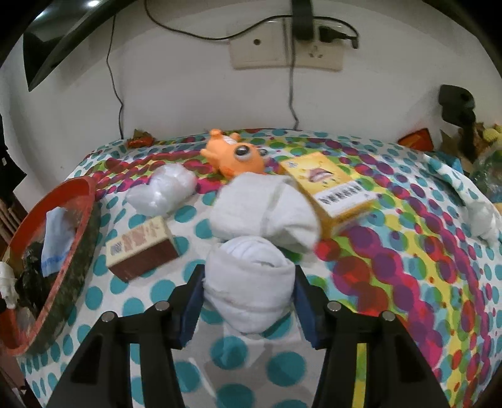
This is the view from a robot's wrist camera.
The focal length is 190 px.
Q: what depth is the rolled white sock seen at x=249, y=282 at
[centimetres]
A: 9.1 centimetres.
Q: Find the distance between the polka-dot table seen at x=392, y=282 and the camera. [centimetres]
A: 11.5 centimetres.
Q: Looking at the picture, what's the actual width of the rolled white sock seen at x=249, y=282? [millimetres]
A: 49 millimetres.
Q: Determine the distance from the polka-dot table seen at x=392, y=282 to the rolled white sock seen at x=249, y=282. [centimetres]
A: 11.9 centimetres.
